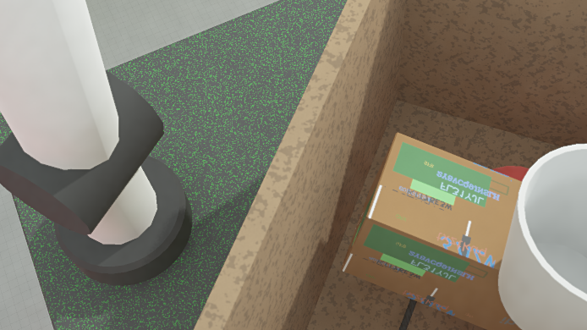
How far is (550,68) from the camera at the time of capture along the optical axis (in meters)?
0.52

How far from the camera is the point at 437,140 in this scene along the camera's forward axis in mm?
611

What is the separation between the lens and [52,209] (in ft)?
1.54

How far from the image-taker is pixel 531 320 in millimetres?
369

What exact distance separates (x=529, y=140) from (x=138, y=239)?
0.33 metres

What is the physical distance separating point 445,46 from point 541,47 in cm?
7.3

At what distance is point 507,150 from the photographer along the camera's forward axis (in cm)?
60.1

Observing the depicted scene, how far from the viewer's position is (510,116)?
0.59 metres

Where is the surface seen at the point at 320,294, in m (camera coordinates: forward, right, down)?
(0.554, 0.021, 0.099)

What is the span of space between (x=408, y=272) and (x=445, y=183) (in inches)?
2.30

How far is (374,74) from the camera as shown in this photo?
49.0cm

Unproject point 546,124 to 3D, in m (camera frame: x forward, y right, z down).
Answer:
(0.581, 0.205, -0.032)

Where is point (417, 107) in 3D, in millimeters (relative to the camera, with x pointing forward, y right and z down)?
(629, 108, -50)

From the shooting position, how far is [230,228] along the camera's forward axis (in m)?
0.59

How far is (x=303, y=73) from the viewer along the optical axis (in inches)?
25.94
